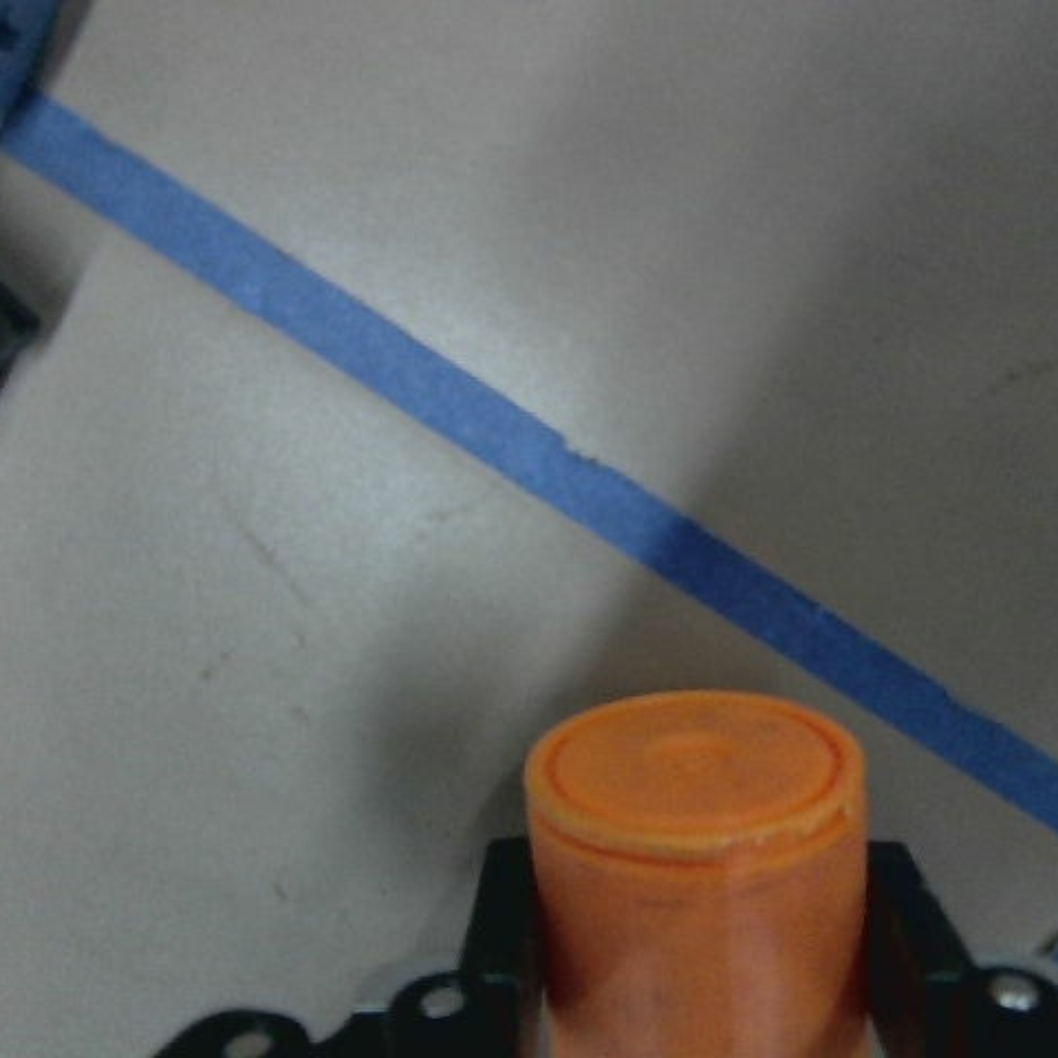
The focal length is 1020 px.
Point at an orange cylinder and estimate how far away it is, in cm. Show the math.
Pixel: (699, 832)
Opposite edges: (536, 875), (865, 875)
Apparent size = 865 − 536 = 329 px
Actual size ≈ 4.3 cm
Depth = focal length × actual size ÷ apparent size = 1020 × 4.3 ÷ 329 = 13.3 cm
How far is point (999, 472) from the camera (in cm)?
15.7
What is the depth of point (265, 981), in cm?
17.1
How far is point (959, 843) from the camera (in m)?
0.171
